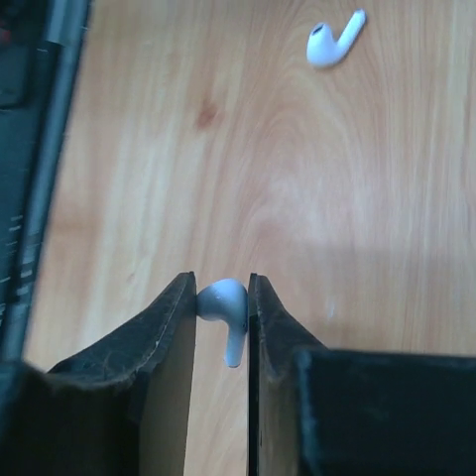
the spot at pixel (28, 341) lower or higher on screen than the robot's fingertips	lower
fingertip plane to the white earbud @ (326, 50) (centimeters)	11
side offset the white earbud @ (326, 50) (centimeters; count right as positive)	+5
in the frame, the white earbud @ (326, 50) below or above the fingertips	above
